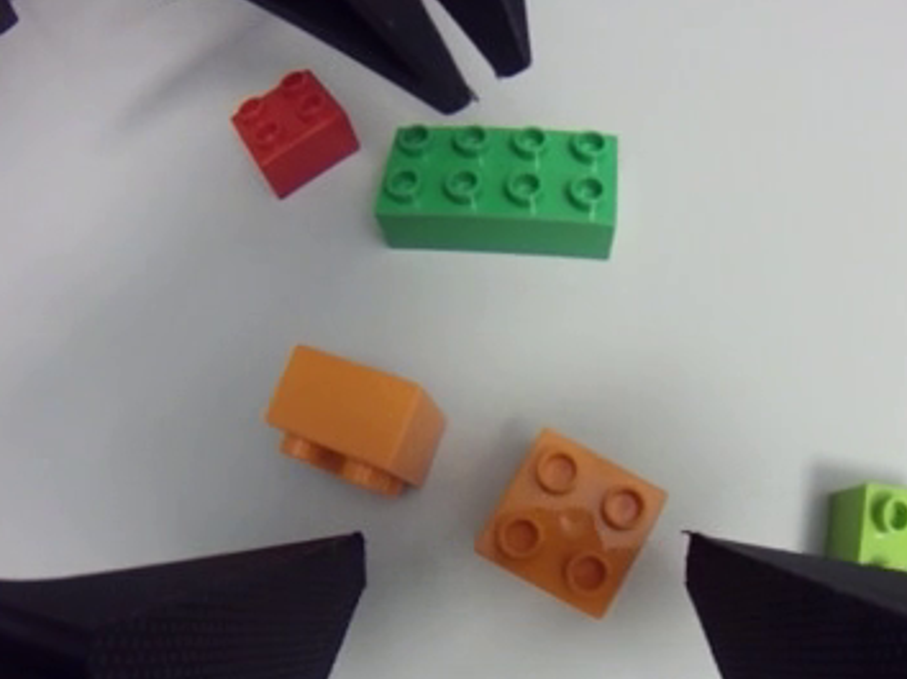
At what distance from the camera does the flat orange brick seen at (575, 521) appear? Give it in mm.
122 mm or so.
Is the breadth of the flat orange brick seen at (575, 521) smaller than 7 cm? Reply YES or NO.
YES
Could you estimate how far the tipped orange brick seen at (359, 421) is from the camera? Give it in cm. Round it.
It's roughly 12 cm from the lens.
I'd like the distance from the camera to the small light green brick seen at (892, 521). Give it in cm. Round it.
It's about 12 cm away.
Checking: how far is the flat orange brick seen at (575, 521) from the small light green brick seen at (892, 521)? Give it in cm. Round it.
They're about 8 cm apart.
